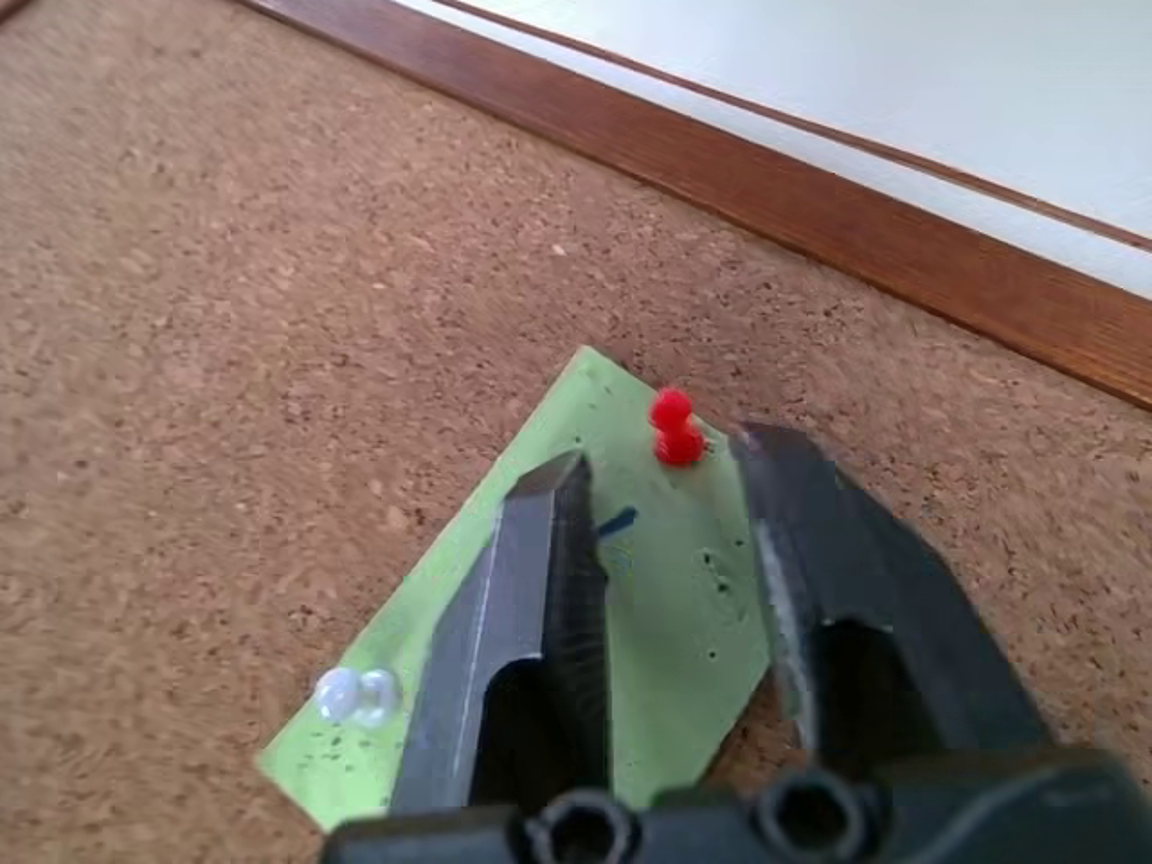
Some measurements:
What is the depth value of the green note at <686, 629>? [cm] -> I'd estimate 10.8 centimetres.
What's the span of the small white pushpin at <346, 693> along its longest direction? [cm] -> 1.4 centimetres or so.
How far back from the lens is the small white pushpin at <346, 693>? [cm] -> The small white pushpin at <346, 693> sits about 10.7 centimetres away.
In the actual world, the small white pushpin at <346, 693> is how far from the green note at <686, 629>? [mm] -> Looks like 53 millimetres.
